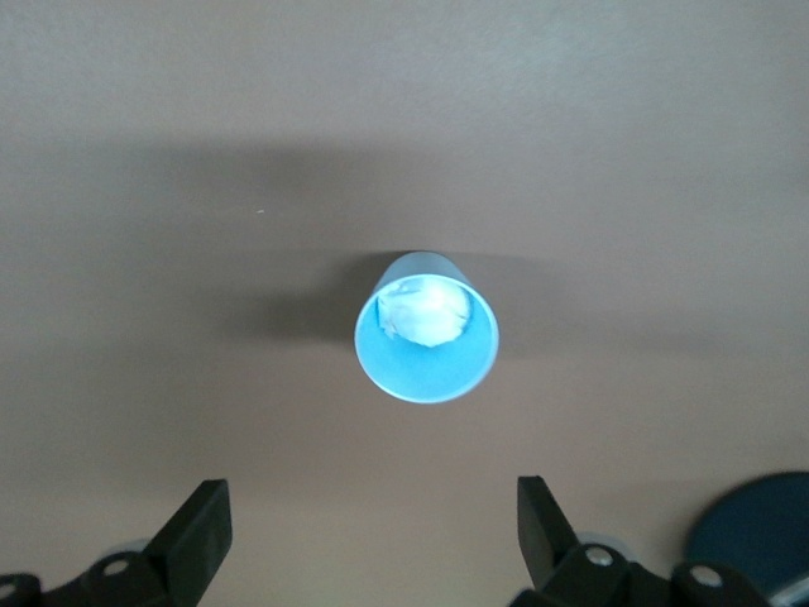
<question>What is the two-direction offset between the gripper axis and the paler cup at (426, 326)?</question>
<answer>0.024 meters right, 0.029 meters up</answer>
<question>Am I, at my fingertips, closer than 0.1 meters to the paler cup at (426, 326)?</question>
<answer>nope</answer>
